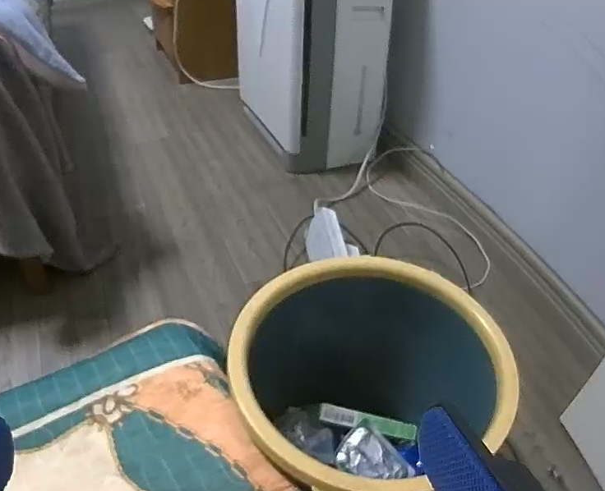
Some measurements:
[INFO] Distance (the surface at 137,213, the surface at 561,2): 91.2 cm
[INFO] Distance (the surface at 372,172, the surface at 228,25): 74.2 cm
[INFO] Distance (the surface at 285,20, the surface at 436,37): 32.2 cm
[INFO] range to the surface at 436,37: 100.3 cm
